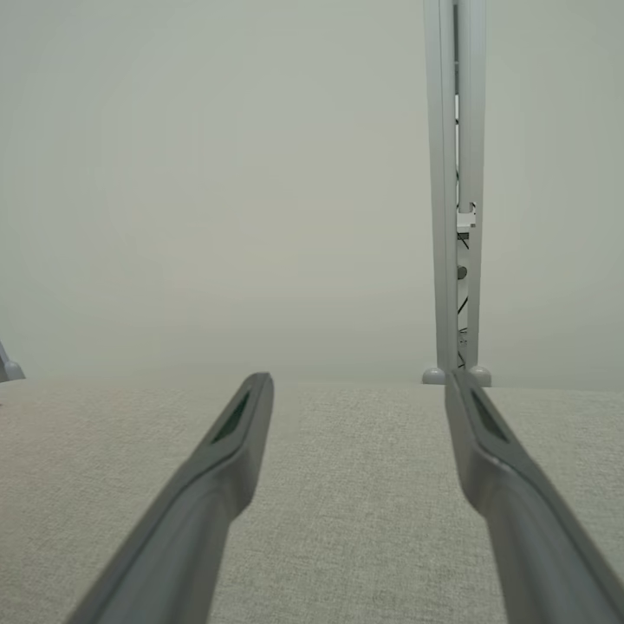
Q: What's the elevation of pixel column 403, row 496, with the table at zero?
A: approximately 0.0 cm
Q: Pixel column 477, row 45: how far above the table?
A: approximately 33.6 cm
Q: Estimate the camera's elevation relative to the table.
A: approximately 19.5 cm
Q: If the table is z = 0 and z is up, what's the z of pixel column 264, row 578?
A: approximately 0.0 cm
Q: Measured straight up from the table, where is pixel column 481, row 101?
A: approximately 27.3 cm
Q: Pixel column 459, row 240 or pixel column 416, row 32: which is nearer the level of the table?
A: pixel column 459, row 240
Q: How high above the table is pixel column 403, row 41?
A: approximately 35.3 cm
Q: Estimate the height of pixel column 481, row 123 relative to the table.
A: approximately 24.8 cm
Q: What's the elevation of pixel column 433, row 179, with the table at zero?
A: approximately 18.3 cm
